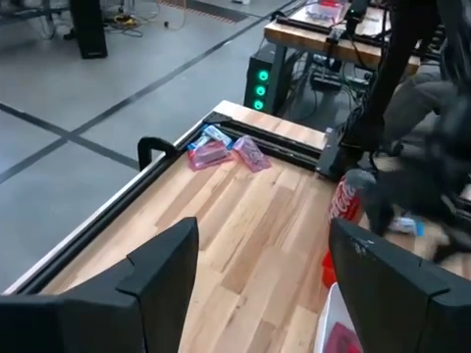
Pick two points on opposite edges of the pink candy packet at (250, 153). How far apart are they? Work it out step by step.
Physical size ≈ 10.3 cm
Edges: (238, 138), (263, 169)
Size in pixels = √((263 - 238)² + (169 - 138)²) = 40 px
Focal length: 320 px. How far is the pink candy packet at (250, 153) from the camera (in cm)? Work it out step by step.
Depth = focal length × physical size / size in pixels = 320 × 10.3 / 40 = 82.4 cm
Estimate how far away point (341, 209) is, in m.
0.596
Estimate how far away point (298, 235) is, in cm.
62.0
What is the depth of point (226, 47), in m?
3.820
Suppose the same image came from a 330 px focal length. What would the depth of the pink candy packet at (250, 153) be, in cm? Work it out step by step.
Depth = focal length × physical size / size in pixels = 330 × 10.3 / 40 = 85.0 cm
